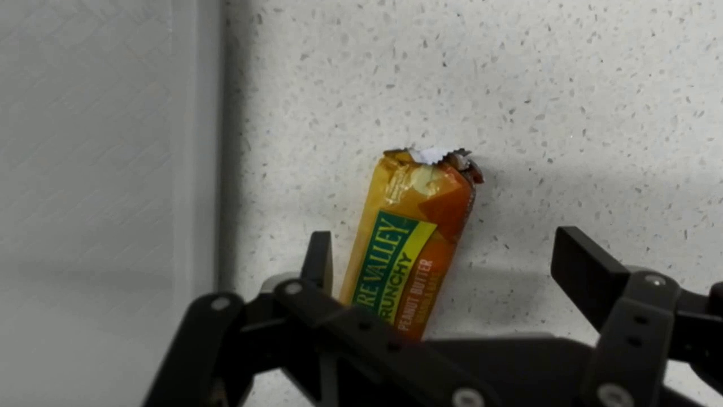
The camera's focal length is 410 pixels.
Question: Camera-to-yellow-orange candy bar near (412,226) range? No need to be exact. Reply in plain English.
Answer: 17 centimetres.

Question: What's the camera depth reading for the surface at (666,197)? No need to be exact. Reply in plain English.
Answer: Depth: 21 centimetres.

Question: Which one's nearer, the surface at (456,382) or the surface at (110,46)? Reply in plain English.
Answer: The nearer one is the surface at (456,382).

Question: What depth would a depth sensor at the camera report for the surface at (96,60)? No need to be exact. Reply in plain English.
Answer: 15 centimetres or so.

Question: Which object lies further away from the lens, the surface at (139,82) or the surface at (312,309)? Reply in plain English.
Answer: The surface at (139,82) lies farther out.

Question: distance between the surface at (312,309) and the yellow-orange candy bar near (412,226)? No need to be exact. Reply in plain English.
Answer: It's about 8 centimetres.

Question: Estimate the true distance between the surface at (666,197) and the surface at (139,82). No need to be exact. Reply in plain English.
Answer: approx 25 centimetres

Question: What's the distance to the surface at (470,111) from the camera position? No need to be exact. Reply in plain English.
Answer: Around 18 centimetres.

